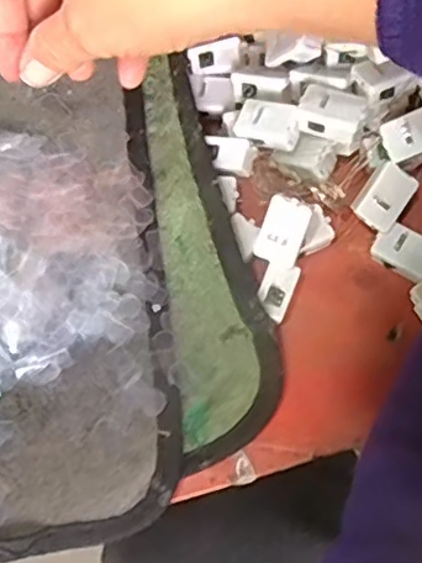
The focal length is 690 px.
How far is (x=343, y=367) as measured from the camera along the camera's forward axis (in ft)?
0.945

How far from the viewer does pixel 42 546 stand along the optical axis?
0.271 metres

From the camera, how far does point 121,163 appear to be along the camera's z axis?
314mm

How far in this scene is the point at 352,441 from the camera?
28.5cm

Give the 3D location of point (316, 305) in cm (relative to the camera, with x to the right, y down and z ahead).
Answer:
(4.6, 1.0, 29.5)

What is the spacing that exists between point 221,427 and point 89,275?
83mm

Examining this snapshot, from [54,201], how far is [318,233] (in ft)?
0.376

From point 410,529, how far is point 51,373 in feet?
0.497

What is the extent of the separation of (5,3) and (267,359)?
172 mm

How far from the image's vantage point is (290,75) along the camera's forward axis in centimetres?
29.6

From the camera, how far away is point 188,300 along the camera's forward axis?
0.296 m

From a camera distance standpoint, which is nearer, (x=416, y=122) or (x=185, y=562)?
(x=416, y=122)

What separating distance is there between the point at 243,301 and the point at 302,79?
99 millimetres

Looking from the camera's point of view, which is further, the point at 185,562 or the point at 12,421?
the point at 185,562

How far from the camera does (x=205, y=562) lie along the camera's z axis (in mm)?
315

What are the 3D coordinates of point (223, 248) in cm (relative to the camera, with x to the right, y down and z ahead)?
(0.6, -1.4, 28.5)

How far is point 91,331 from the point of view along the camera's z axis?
11.43 inches

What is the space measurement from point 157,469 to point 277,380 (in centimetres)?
5.7

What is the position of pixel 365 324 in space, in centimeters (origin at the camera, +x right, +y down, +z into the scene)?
(6.6, 1.8, 29.1)

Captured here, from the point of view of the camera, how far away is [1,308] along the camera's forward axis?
291 mm
